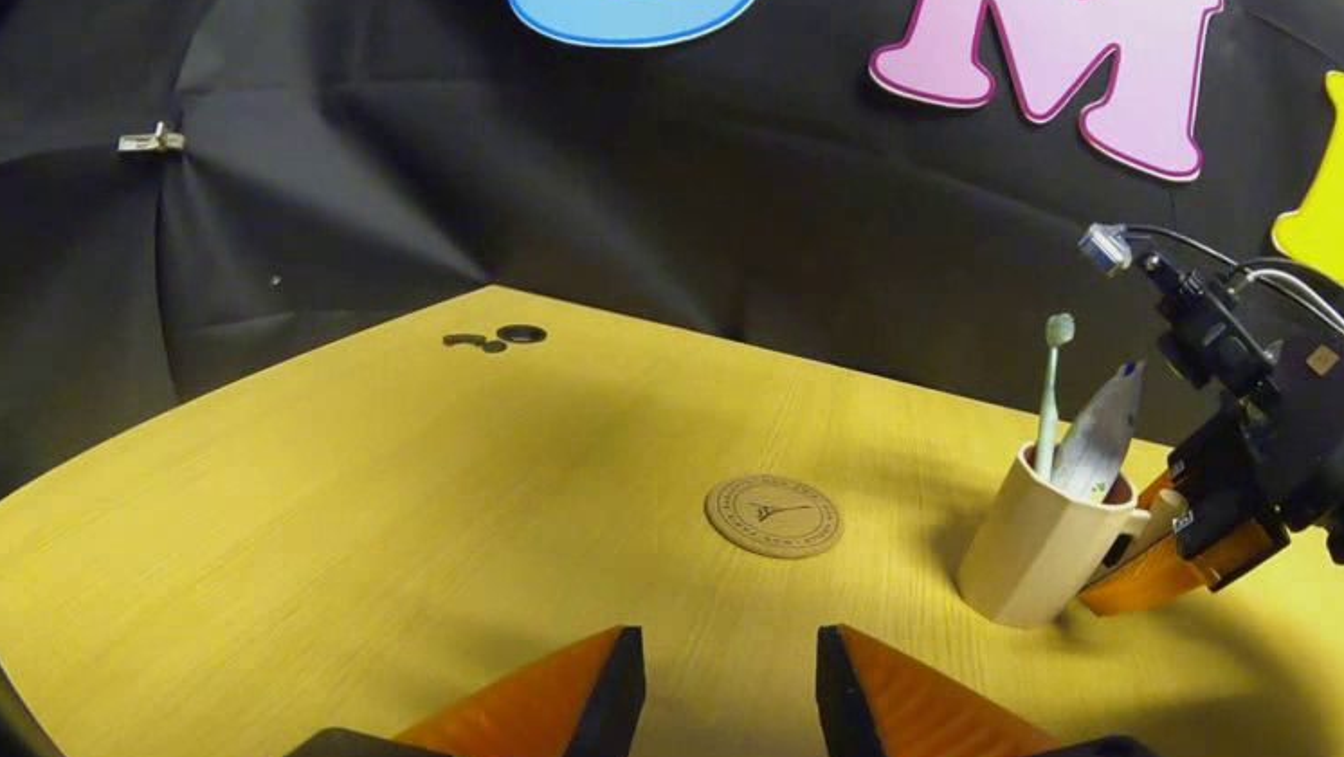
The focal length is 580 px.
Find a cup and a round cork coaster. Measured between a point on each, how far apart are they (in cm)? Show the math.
Cup: at (1044, 539), depth ≈ 27.3 cm
Round cork coaster: at (771, 512), depth ≈ 36.7 cm
Offset across the image ≈ 14.5 cm
Depth offset = 36.7 - 27.3 = 9.4 cm
Distance = sqrt(offset across the image^2 + depth offset^2) = sqrt(14.5^2 + 9.4^2) = 17.3 cm
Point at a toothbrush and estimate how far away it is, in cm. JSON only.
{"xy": [1044, 462], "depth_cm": 29.9}
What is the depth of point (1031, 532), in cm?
27.8
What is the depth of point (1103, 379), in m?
0.570
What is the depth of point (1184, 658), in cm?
25.6
